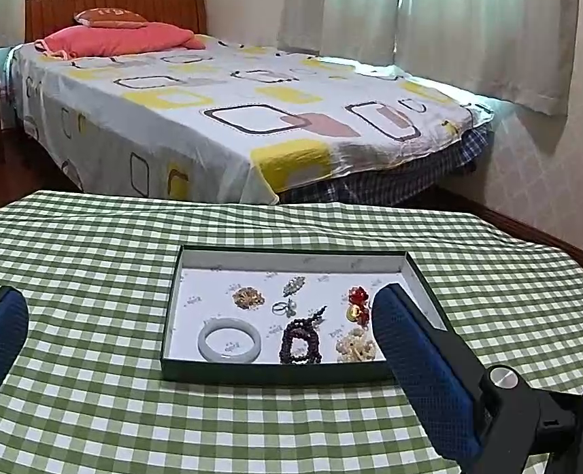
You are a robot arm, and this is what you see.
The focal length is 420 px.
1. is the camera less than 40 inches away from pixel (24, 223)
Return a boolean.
True
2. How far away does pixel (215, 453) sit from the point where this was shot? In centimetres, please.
34.0 centimetres.
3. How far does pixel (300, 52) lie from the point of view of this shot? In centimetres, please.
229.0 centimetres.
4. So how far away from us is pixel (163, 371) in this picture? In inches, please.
15.4 inches.
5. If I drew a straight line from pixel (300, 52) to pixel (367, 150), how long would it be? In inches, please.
59.2 inches.
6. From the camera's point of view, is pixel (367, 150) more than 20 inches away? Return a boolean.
True
